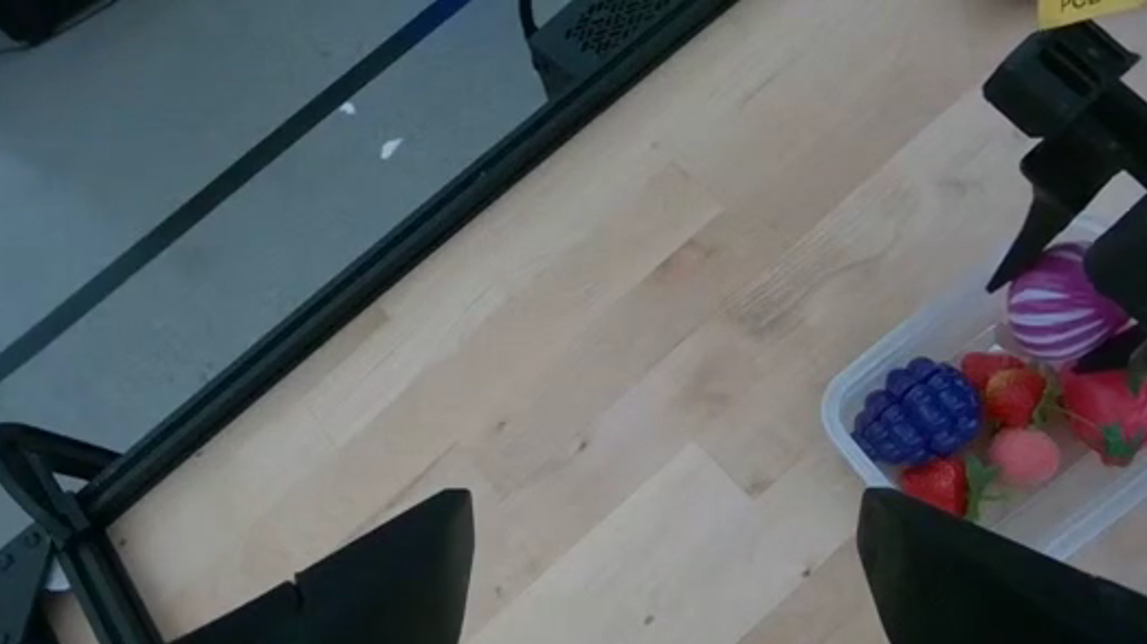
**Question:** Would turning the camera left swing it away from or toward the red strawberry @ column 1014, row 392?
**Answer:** away from

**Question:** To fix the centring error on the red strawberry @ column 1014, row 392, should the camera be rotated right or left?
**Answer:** right

